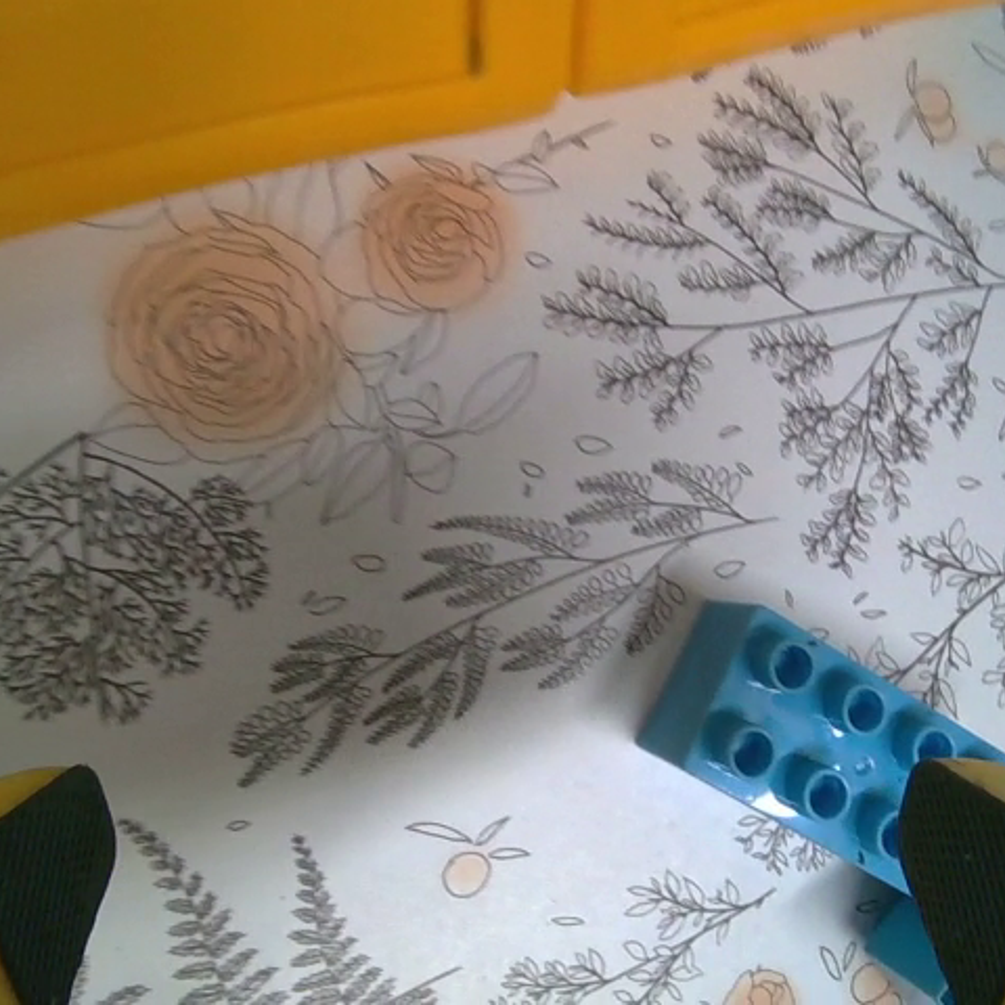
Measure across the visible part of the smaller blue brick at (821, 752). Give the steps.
Real size: about 3.2 cm
Opposite edges: (783, 823), (867, 670)
Apparent size = sqrt((867 - 783)^2 + (823 - 670)^2) = 175 px
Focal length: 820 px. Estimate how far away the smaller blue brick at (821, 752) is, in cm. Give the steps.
Depth = focal length * real size / apparent size = 820 * 3.2 / 175 = 15.0 cm
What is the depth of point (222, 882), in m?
0.14
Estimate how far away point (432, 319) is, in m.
0.15
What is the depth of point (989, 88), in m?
0.18
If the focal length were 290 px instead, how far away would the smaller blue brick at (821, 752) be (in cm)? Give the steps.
Depth = focal length * real size / apparent size = 290 * 3.2 / 175 = 5.3 cm
